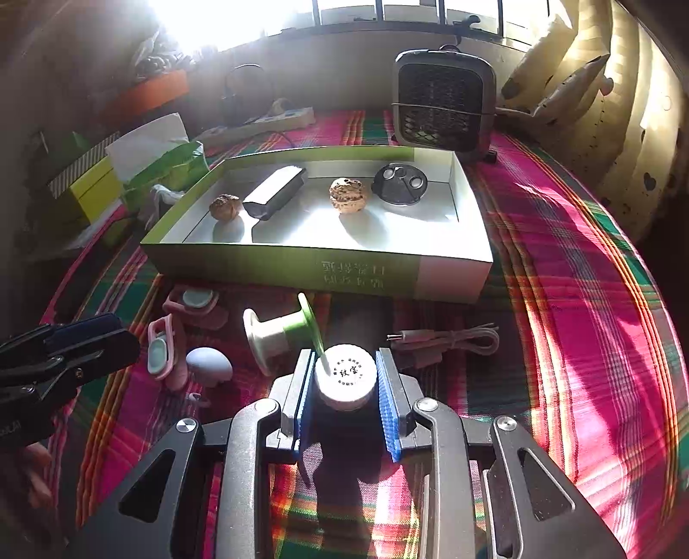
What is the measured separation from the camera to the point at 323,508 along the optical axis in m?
0.083

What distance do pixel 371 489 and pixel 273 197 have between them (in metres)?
0.204

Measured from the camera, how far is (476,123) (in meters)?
0.208

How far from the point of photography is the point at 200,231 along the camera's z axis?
0.714 feet

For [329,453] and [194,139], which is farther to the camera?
[194,139]

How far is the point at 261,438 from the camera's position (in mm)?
65

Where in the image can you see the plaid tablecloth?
(581,327)

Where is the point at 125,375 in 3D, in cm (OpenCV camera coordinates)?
(-15.1, 6.0, 13.1)

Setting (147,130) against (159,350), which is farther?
(147,130)

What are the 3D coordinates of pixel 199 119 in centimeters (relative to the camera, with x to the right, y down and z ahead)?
(-38.8, -46.1, 53.5)

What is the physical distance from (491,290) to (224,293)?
0.571ft

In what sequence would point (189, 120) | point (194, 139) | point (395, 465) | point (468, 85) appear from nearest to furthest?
point (395, 465) < point (468, 85) < point (194, 139) < point (189, 120)

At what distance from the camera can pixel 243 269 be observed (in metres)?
0.155

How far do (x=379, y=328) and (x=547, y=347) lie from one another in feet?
0.334

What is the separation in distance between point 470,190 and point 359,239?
0.278ft

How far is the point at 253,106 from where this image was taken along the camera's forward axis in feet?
1.340

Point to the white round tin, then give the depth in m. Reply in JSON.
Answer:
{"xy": [345, 378], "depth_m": 0.103}

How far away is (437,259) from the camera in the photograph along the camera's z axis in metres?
0.119

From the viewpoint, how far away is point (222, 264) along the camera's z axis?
0.513 ft
